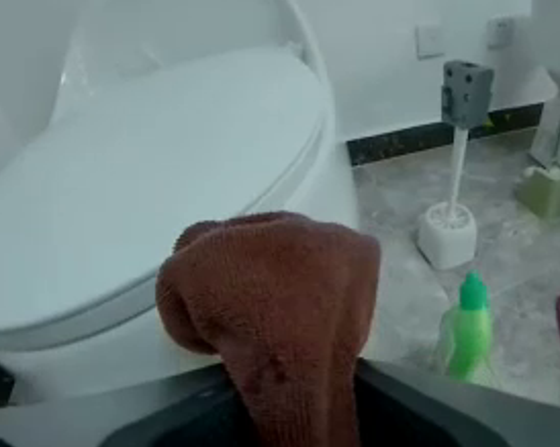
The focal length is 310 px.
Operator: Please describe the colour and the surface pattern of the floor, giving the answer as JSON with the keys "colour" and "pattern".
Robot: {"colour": "grey", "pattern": "mottled, stone-like"}
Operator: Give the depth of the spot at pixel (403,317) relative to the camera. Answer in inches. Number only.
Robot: 20.6
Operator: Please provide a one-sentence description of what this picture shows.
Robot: A gripper holds a brown cloth in front of a white toilet with its lid closed, while a toilet brush and a green bottle stand on the grey tiled floor to the right.
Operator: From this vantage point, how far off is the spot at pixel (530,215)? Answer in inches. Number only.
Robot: 23.9
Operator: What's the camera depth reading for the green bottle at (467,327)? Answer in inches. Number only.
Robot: 11.4
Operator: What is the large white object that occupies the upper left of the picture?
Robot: A toilet
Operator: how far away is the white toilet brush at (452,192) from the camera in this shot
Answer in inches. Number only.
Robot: 20.5
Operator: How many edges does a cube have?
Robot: Twelve edges
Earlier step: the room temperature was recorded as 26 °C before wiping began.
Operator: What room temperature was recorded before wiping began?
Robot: 26 °C
